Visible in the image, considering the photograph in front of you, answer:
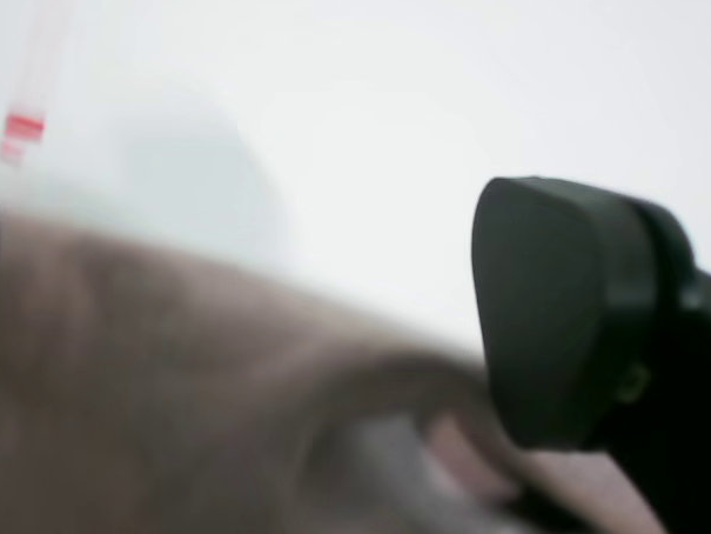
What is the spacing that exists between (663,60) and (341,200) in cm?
13.3

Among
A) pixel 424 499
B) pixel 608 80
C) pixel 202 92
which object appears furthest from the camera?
pixel 608 80

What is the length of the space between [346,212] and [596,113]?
3.68 inches

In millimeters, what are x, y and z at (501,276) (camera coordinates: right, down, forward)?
(20, 1, 94)

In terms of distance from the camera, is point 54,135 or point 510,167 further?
point 510,167

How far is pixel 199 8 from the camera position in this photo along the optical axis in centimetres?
17.2

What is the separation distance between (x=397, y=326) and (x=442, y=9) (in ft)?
0.352

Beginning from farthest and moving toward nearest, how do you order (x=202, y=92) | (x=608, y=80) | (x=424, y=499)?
(x=608, y=80) → (x=202, y=92) → (x=424, y=499)

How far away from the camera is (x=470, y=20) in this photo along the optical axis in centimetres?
20.7

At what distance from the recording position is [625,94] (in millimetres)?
218

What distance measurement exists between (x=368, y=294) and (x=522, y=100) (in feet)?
0.277

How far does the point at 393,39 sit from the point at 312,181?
5.7 centimetres

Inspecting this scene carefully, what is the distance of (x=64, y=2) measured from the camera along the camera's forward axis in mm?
157

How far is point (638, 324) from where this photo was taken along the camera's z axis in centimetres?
7.4

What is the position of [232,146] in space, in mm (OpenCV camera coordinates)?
(-32, -31, 161)

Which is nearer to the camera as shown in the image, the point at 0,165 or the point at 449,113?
the point at 0,165

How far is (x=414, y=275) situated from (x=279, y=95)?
0.060 m

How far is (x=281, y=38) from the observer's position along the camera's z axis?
0.179 m

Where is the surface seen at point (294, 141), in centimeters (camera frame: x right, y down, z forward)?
(-1.7, -3.3, 16.8)

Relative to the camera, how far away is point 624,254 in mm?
74

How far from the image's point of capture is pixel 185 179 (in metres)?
0.153

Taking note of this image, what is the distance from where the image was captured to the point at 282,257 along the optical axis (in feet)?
0.508

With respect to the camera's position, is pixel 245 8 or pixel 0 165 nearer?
pixel 0 165
